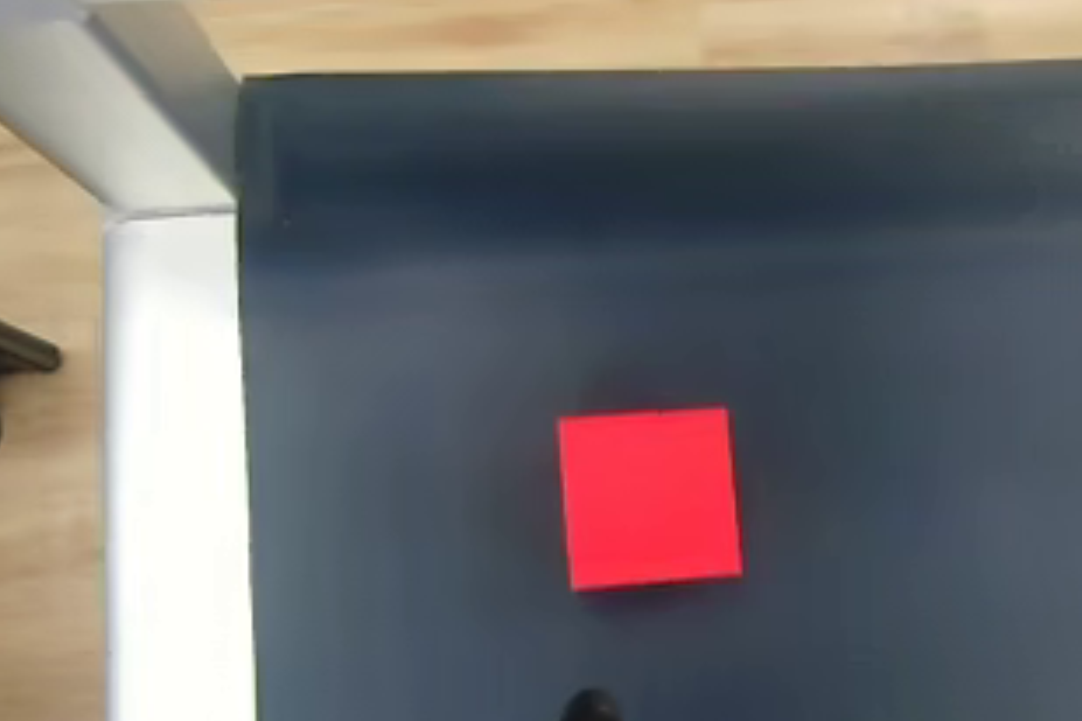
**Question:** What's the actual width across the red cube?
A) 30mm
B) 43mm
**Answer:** A

